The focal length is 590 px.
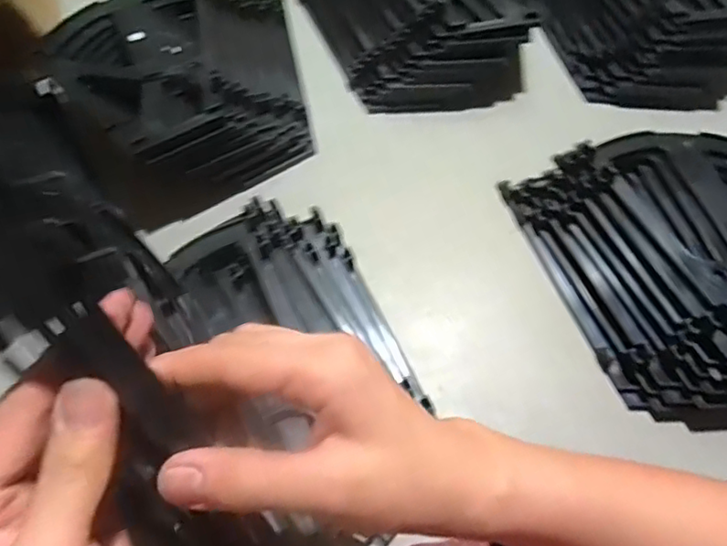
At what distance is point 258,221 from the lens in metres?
0.54

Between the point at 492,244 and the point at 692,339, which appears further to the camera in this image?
the point at 492,244

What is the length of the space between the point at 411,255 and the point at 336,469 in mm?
387

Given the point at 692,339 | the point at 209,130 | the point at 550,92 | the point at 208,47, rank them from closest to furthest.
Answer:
the point at 692,339 → the point at 209,130 → the point at 208,47 → the point at 550,92

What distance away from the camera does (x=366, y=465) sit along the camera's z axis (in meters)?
0.23

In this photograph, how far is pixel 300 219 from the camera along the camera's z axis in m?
0.59

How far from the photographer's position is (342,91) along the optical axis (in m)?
0.68

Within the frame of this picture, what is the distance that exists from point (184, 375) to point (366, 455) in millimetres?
81

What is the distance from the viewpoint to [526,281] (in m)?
0.59

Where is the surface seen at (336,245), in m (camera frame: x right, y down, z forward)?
(-0.027, -0.028, 0.583)

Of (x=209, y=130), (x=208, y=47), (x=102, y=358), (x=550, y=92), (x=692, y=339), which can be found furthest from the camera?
(x=550, y=92)

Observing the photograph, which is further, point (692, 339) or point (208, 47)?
point (208, 47)

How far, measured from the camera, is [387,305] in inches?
22.46

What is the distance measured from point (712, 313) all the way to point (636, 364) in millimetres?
76

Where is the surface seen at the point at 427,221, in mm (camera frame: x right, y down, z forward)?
(68, -54, 618)

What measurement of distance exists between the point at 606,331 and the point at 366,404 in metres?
0.38

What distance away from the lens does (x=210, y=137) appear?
1.861 ft

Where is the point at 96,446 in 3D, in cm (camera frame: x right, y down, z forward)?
(-9.5, 6.2, 21.6)

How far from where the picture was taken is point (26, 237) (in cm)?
20.3

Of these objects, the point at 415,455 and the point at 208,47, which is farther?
the point at 208,47

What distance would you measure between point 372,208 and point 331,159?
0.08 m

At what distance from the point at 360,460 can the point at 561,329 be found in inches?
15.04

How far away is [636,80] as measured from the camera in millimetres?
654
